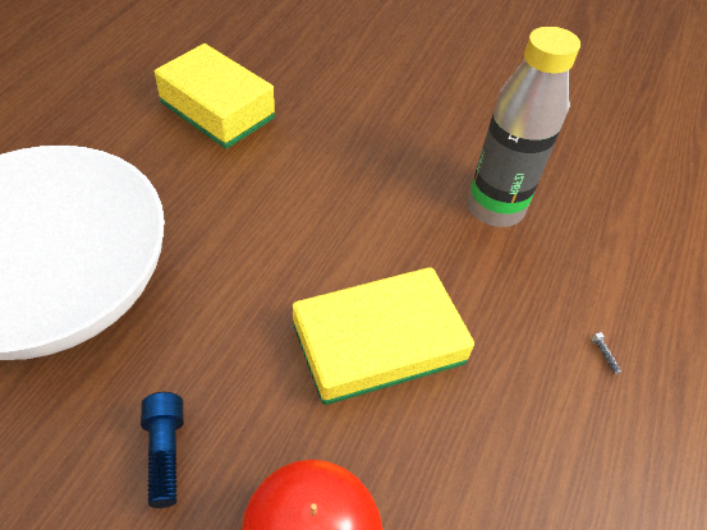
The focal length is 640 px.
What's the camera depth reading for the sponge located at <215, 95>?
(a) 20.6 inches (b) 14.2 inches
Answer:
a
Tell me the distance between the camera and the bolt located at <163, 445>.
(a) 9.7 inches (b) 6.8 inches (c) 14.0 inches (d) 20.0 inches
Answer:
c
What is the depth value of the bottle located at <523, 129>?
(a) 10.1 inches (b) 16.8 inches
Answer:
b
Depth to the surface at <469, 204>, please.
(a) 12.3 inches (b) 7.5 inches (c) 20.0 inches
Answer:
c
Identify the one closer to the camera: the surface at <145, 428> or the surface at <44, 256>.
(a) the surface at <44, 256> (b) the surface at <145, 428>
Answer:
b
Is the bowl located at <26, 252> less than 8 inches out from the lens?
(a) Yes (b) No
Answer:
b
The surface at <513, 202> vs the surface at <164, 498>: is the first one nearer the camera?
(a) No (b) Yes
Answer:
a
